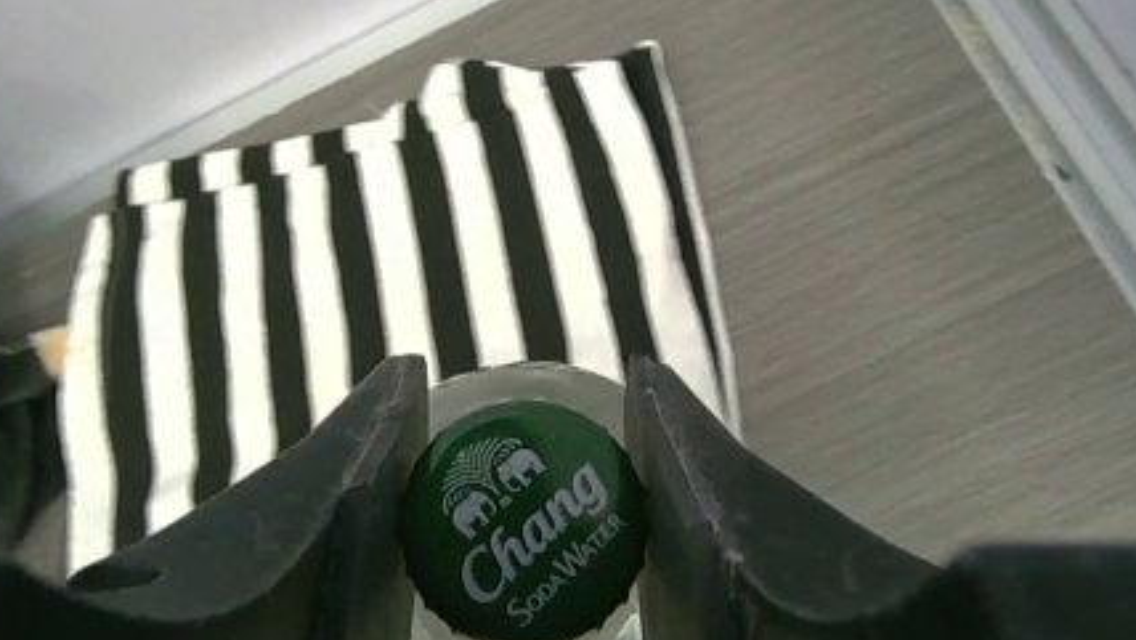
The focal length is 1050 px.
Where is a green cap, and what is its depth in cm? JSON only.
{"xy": [521, 505], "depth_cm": 10.9}
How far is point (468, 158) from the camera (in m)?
0.451
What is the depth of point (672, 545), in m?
0.100
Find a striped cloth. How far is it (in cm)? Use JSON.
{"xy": [510, 219], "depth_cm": 43.6}
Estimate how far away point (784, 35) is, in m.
0.438
